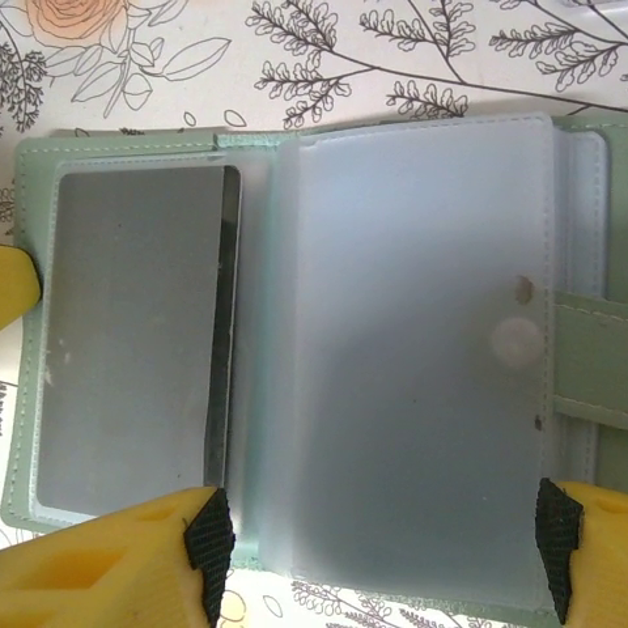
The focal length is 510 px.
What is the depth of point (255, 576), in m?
0.124
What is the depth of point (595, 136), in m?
0.105
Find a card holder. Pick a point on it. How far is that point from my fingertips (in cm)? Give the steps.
Where the fingertips would meet: pixel (384, 508), depth ≈ 9.3 cm
Card holder: pixel (398, 242), depth ≈ 10.8 cm
Forward = object depth − fingertip depth = 10.8 − 9.3 = 1.5 cm
Right of the fingertips ≈ 0.3 cm
Down from the fingertips ≈ -5.1 cm
Total distance = √(forward² + right² + down²) = √(1.5² + 0.3² + (-5.1)²) = 5.3 cm
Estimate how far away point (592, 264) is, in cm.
10.5
